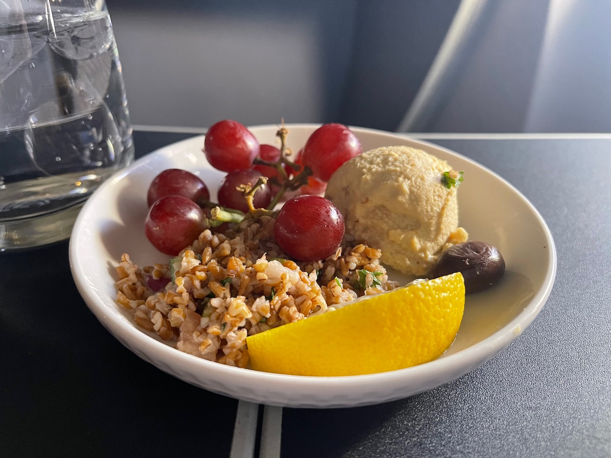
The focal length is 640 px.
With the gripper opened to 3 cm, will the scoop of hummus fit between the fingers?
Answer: No
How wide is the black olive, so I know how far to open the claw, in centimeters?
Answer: 2.2 cm
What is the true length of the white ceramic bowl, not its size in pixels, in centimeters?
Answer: 15.2 cm
